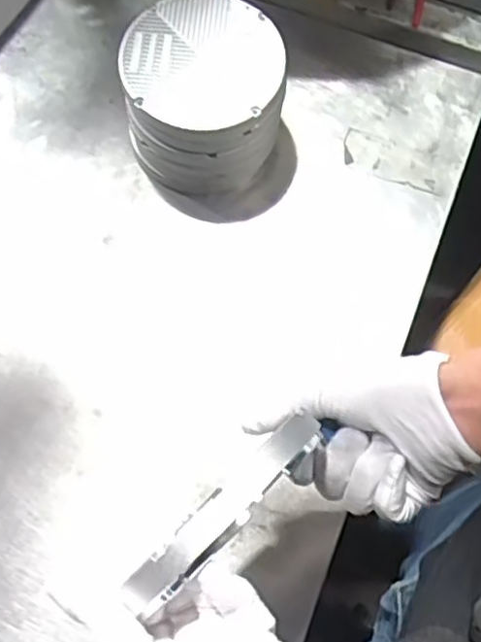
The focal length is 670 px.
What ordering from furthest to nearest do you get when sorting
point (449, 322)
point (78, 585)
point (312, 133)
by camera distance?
point (449, 322)
point (312, 133)
point (78, 585)

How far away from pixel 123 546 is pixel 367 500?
0.860 feet

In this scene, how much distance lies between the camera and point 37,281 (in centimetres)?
66.6

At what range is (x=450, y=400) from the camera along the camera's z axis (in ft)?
1.19

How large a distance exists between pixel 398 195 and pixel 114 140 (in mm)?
299

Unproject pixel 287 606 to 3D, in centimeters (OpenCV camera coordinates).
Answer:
(3.8, 22.9, 55.0)

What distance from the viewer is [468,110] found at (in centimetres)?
71.0

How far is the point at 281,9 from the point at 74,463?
530 millimetres

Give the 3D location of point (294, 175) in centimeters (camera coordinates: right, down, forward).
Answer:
(5.6, -15.1, 69.4)

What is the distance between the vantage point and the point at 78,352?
0.63 meters

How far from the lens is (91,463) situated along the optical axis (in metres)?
0.60

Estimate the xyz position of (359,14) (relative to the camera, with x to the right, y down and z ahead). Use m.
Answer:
(0.133, -0.343, 0.736)

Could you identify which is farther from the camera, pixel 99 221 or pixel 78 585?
pixel 99 221

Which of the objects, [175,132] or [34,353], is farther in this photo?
[34,353]

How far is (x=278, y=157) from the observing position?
0.69 meters

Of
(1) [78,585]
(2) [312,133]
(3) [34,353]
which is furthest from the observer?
(2) [312,133]

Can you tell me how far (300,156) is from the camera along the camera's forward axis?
0.70 m

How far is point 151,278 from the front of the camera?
665 mm

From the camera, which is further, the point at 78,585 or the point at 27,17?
the point at 27,17

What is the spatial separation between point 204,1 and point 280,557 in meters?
0.49

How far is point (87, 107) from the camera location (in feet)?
2.36

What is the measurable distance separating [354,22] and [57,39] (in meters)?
0.33

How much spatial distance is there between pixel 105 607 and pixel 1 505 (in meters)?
0.12
